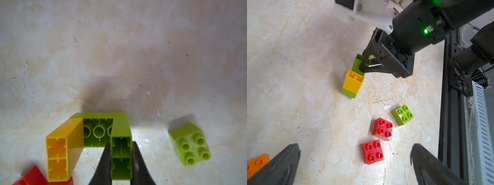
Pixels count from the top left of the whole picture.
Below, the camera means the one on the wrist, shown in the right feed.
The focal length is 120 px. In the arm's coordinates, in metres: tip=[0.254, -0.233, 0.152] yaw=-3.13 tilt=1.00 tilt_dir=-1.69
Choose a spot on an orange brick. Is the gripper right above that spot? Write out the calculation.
Orange brick: pixel (252, 164)
Going straight down, the gripper lands at: (337, 154)
Offset right in the picture: about -0.124 m
Offset up in the picture: about -0.013 m
Picture right, in the arm's axes = (cos(yaw), sin(yaw)) = (cos(-3.13), sin(-3.13)) = (-1.000, -0.012)
Picture up, in the arm's axes = (-sin(yaw), cos(yaw)) = (0.012, -1.000)
Move = offset right * picture right + offset up * picture up = -0.124 * (-1.000, -0.012) + (-0.013) * (0.012, -1.000) = (0.124, 0.014) m
Target = tip + move = (0.254, -0.233) + (0.124, 0.014) = (0.378, -0.219) m
Length of the move = sqrt(0.124^2 + 0.014^2) = 0.125 m
Lined up (within 0.02 m)? 0.125 >= 0.02, so no
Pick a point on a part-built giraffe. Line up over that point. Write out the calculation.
Part-built giraffe: pixel (353, 84)
Going straight down, the gripper lands at: (337, 154)
Offset right in the picture: about 0.019 m
Offset up in the picture: about 0.107 m
Picture right, in the arm's axes = (cos(yaw), sin(yaw)) = (cos(-3.13), sin(-3.13)) = (-1.000, -0.012)
Picture up, in the arm's axes = (-sin(yaw), cos(yaw)) = (0.012, -1.000)
Move = offset right * picture right + offset up * picture up = 0.019 * (-1.000, -0.012) + 0.107 * (0.012, -1.000) = (-0.018, -0.107) m
Target = tip + move = (0.254, -0.233) + (-0.018, -0.107) = (0.236, -0.340) m
Length of the move = sqrt((-0.018)^2 + (-0.107)^2) = 0.109 m
Already lined up (within 0.02 m)? 0.109 >= 0.02, so no
